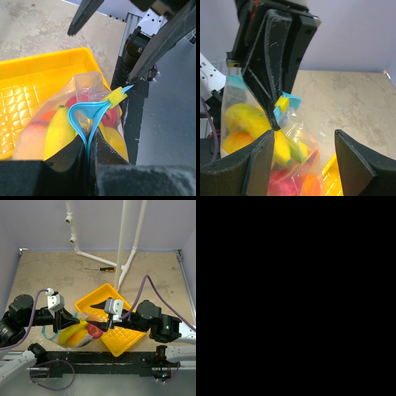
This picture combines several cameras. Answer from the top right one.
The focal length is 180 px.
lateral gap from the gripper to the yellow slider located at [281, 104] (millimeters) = left 24
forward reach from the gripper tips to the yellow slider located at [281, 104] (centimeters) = 4
